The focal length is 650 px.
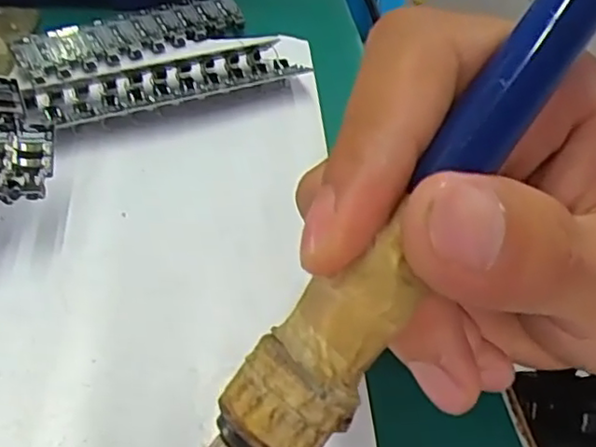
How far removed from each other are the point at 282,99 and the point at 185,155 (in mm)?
52

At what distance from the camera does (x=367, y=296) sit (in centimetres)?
11.6

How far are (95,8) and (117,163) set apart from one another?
0.127 m

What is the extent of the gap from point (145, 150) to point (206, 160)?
24 millimetres

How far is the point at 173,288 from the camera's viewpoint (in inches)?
7.97

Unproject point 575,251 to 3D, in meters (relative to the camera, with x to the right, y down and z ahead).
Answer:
(0.051, 0.005, 0.120)

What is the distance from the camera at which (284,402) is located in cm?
11.3

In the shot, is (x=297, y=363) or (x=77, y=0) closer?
(x=297, y=363)

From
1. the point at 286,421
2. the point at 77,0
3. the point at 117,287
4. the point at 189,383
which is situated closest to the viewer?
the point at 286,421

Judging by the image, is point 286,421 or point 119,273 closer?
point 286,421

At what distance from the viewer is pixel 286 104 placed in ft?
0.894

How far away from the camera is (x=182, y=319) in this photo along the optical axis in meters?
0.194

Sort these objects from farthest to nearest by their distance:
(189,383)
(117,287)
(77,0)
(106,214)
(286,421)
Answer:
(77,0), (106,214), (117,287), (189,383), (286,421)

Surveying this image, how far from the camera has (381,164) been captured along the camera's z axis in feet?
0.373

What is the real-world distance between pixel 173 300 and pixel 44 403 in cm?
4.8

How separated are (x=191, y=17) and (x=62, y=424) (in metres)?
0.207

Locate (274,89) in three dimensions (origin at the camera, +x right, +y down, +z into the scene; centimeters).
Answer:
(-1.0, -5.7, 27.4)

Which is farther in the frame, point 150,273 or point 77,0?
point 77,0

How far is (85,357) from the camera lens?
0.592 ft

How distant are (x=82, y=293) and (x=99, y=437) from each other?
0.048 m

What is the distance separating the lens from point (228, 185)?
0.785ft

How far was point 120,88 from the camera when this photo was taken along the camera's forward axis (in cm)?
27.0

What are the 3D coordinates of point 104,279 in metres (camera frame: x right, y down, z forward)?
(-0.060, 0.017, 0.202)
